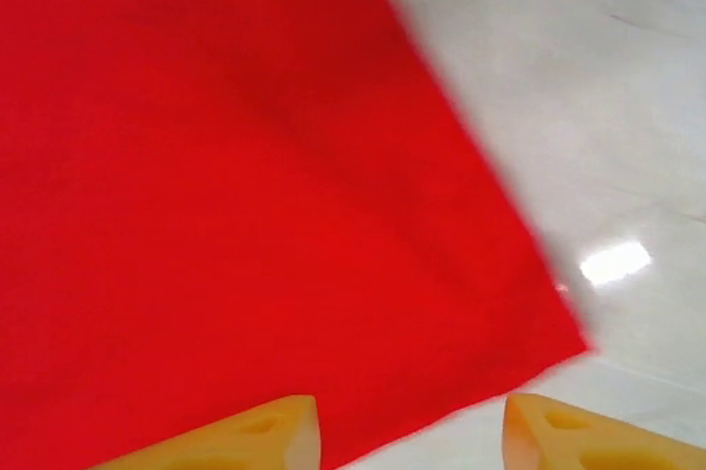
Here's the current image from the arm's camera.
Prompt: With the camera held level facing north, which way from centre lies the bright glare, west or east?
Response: east

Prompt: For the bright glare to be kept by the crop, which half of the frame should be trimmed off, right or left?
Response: left

